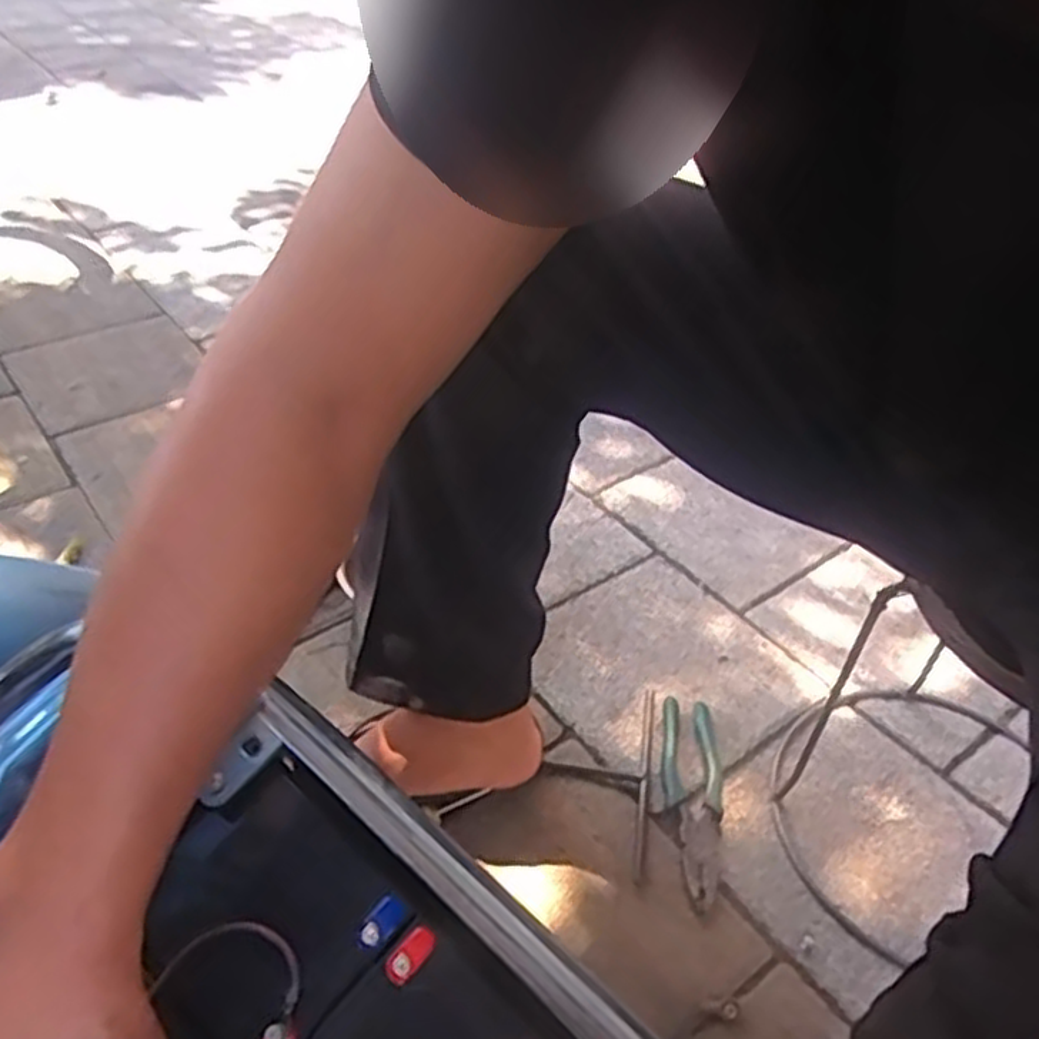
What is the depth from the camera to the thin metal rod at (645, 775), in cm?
79.5
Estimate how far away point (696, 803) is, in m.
0.774
